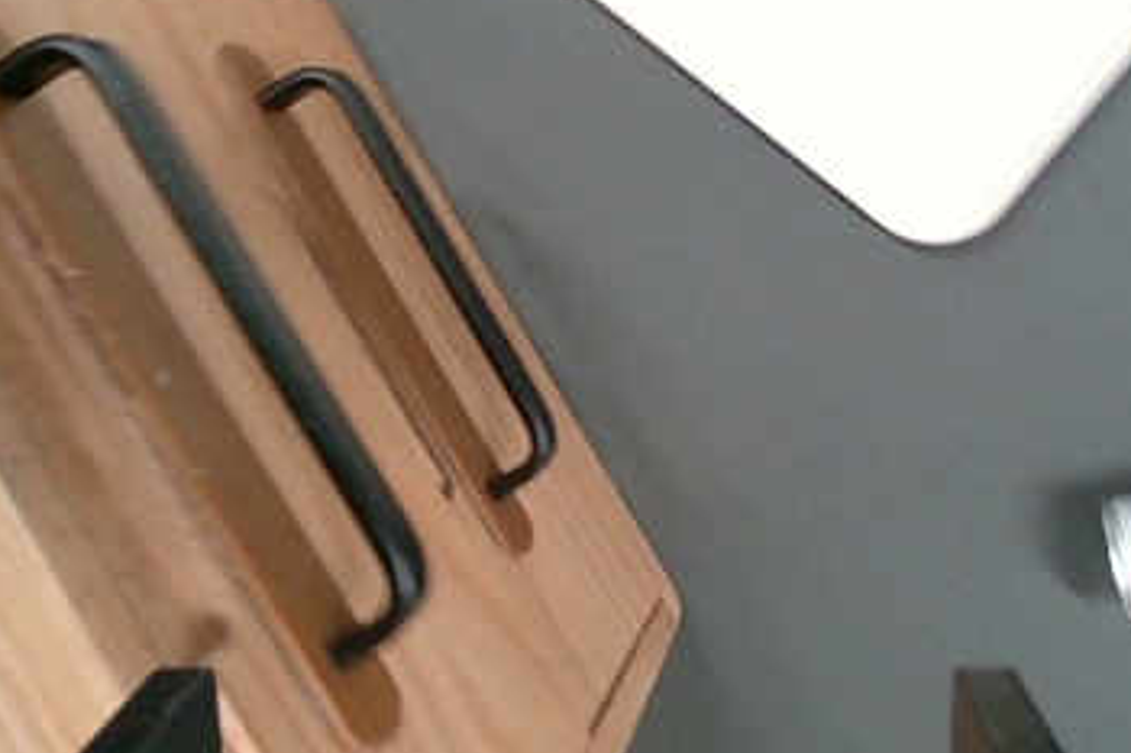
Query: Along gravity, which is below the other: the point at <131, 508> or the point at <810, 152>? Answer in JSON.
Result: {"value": "point at <810, 152>"}
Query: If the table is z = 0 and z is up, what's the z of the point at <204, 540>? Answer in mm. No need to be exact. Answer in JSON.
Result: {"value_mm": 293}
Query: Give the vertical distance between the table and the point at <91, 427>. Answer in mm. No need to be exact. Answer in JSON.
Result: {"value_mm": 305}
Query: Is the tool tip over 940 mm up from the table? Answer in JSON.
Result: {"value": false}
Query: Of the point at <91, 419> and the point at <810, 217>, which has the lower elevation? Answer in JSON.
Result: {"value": "point at <810, 217>"}
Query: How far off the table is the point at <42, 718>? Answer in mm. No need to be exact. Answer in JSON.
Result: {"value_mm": 337}
